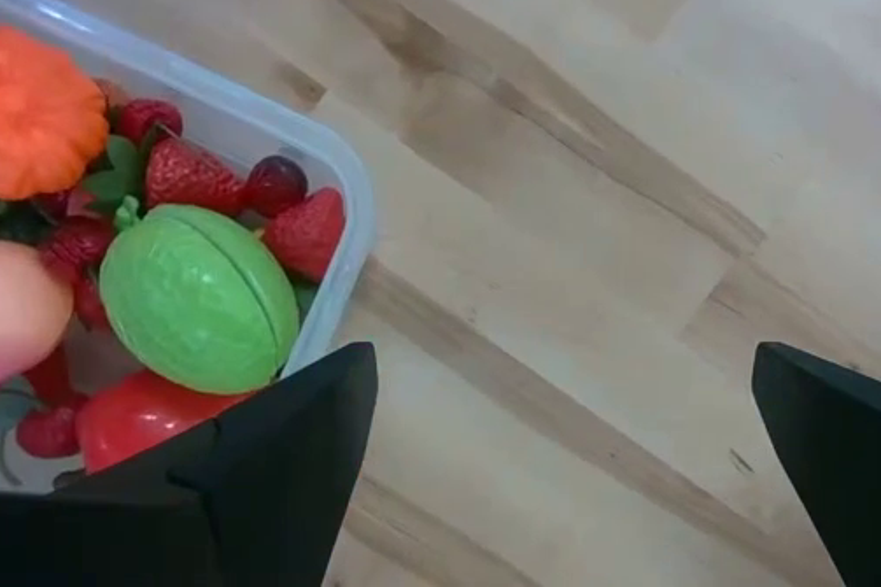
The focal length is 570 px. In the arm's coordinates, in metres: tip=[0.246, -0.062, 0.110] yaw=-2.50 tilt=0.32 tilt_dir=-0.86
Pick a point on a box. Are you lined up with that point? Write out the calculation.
Box: pixel (330, 204)
Where the gripper would land: (561, 304)
Gap right in the image ≈ -0.086 m
Gap up in the image ≈ 0.039 m
Image right, in the arm's axes = (cos(yaw), sin(yaw)) = (cos(-2.50), sin(-2.50)) = (-0.801, -0.598)
Image up, in the arm's axes = (-sin(yaw), cos(yaw)) = (0.598, -0.801)
Move = gap right * image right + gap up * image up = -0.086 * (-0.801, -0.598) + 0.039 * (0.598, -0.801) = (0.092, 0.020) m
Goal = tip + move = (0.246, -0.062) + (0.092, 0.020) = (0.338, -0.042) m
Length of the move = sqrt(0.092^2 + 0.020^2) = 0.094 m
Lined up (within 0.02 m)? 0.094 >= 0.02, so no
